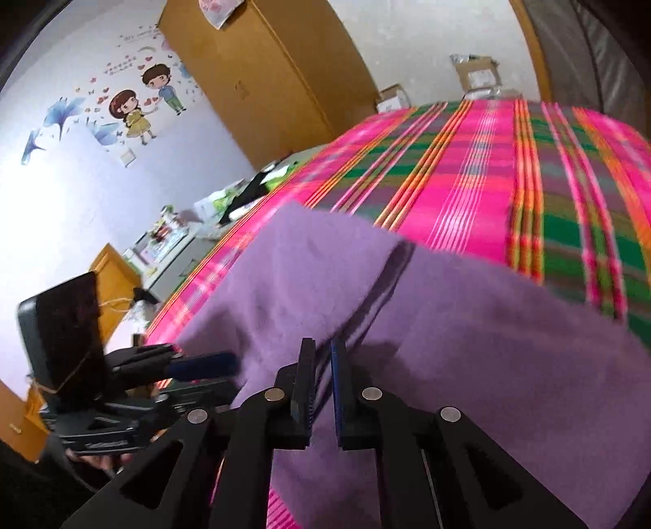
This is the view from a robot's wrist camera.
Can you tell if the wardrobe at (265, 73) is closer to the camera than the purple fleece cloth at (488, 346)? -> No.
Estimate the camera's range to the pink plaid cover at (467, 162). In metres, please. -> It's about 0.233 m away.
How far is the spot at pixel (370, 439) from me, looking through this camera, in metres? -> I'd say 0.064 m.
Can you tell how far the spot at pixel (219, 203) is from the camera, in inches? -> About 37.9 in from the camera.
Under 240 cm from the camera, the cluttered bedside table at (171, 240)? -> Yes.
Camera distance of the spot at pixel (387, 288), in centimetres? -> I'd say 15.3 cm.
